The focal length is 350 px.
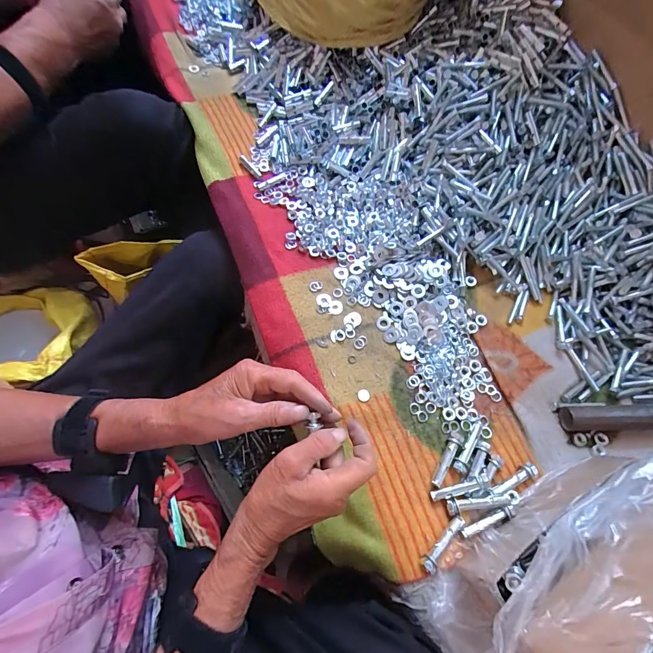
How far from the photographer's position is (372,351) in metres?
0.41

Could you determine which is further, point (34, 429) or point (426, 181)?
point (426, 181)

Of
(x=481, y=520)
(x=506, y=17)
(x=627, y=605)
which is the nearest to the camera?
(x=627, y=605)

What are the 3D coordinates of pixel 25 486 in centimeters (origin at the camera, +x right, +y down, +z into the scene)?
(-27.4, 14.6, 32.0)

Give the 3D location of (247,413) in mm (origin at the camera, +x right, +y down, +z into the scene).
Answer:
(-63, 70, 283)

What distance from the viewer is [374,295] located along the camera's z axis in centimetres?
42.9

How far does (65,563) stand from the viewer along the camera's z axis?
27.6 centimetres

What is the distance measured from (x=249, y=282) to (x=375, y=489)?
27.5 centimetres

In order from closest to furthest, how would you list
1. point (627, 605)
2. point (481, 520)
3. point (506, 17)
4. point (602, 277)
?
point (627, 605), point (481, 520), point (602, 277), point (506, 17)

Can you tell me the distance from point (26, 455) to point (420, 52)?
673mm

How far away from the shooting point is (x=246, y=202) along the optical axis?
18.76 inches

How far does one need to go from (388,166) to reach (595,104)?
27.5cm

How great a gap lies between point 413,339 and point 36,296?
2.269 feet

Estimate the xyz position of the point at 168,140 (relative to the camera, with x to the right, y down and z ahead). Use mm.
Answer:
(-249, -292, 557)

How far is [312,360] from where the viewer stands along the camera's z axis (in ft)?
1.31

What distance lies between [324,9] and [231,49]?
0.19 m

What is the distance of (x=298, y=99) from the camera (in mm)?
550

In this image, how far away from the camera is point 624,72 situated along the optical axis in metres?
0.46

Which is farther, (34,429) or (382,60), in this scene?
(382,60)

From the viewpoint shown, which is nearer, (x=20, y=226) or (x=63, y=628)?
(x=63, y=628)

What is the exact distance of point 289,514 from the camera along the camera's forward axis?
0.895ft

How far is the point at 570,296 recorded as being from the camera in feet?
1.43

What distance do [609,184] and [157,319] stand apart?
0.60m
